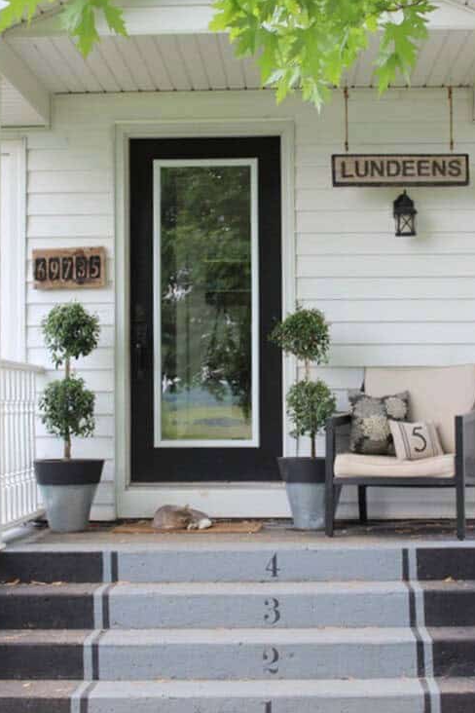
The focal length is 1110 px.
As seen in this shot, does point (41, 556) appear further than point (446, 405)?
No

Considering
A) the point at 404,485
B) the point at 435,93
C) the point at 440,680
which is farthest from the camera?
the point at 435,93

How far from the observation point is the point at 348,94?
600 cm

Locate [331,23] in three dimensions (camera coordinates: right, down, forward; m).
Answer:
(0.31, -1.08, 3.61)

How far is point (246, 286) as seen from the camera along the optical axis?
6066 mm

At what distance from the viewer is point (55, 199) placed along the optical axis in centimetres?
606

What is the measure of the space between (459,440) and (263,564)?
40.8 inches

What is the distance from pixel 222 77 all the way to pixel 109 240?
1054 millimetres

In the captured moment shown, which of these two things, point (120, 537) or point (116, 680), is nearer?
point (116, 680)

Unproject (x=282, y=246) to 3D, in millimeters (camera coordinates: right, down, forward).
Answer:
(246, -594, 6021)

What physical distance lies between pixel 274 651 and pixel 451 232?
270 cm

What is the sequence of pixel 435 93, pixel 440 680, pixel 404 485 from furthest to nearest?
pixel 435 93 > pixel 404 485 > pixel 440 680

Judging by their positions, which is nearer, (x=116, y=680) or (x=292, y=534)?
(x=116, y=680)

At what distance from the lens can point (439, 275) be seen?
5.94m

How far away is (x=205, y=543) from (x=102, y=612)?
2.11 ft

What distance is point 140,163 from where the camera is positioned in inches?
241

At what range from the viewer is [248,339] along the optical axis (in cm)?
607

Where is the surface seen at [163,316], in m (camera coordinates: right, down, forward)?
(-0.41, -0.22, 6.10)

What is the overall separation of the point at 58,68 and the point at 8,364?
1.53m

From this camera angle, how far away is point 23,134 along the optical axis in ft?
20.0

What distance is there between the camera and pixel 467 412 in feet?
17.8

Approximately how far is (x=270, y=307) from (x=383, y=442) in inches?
41.5

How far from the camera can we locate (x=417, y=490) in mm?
5844
